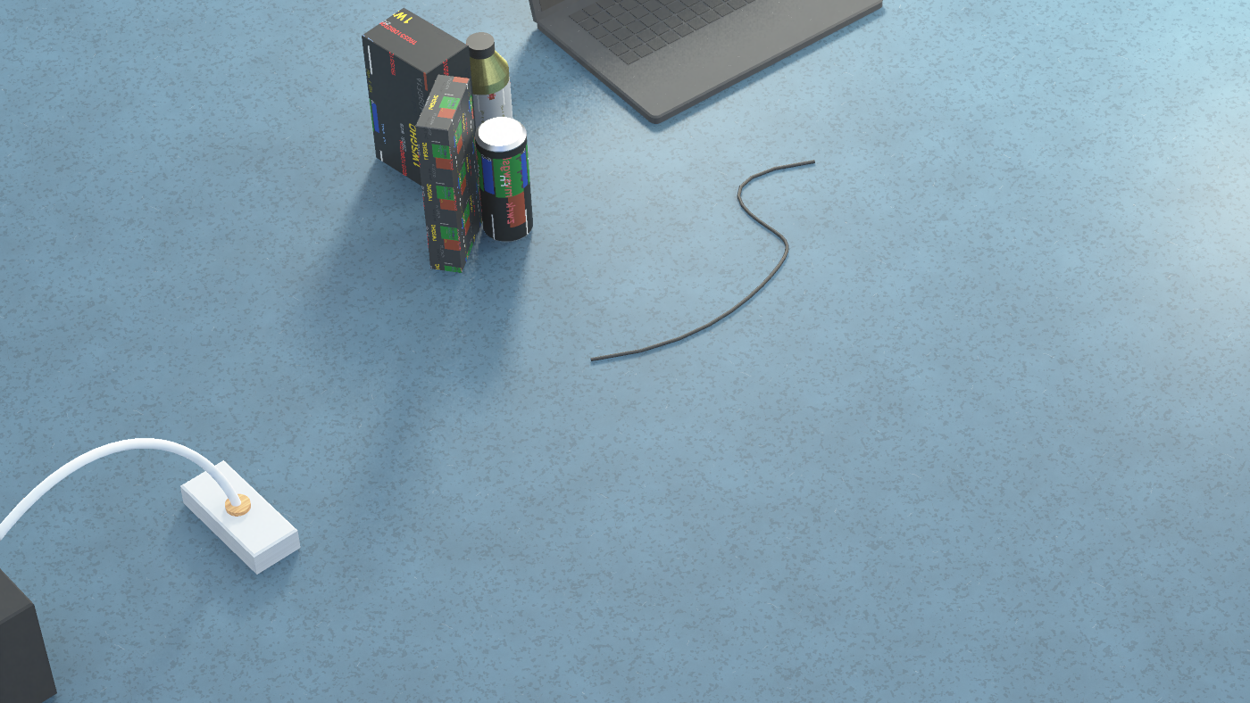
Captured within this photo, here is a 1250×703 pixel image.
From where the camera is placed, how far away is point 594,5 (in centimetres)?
349.2

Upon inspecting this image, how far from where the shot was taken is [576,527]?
9.673ft

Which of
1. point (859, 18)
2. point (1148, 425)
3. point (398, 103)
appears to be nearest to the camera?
point (1148, 425)

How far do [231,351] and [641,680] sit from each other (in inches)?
23.81

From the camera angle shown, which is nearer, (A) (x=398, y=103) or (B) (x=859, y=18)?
(A) (x=398, y=103)

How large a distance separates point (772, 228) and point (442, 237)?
34.8 centimetres

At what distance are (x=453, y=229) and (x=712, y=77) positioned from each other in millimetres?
402

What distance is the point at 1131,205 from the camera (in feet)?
10.644

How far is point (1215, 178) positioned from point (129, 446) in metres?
1.205

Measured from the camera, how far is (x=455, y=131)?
10.163 feet

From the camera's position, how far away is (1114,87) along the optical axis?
3.381 metres

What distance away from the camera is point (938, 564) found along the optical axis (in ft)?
9.515

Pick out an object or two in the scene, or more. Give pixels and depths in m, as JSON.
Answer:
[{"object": "can", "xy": [504, 179], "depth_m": 3.169}]

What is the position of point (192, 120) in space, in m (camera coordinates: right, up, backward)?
(-0.476, 0.254, -3.393)

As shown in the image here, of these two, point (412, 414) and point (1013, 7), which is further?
point (1013, 7)

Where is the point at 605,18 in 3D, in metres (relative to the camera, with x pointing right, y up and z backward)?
(-0.022, 0.376, -3.476)

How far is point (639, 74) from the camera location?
3.405m

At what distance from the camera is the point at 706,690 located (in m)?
2.802
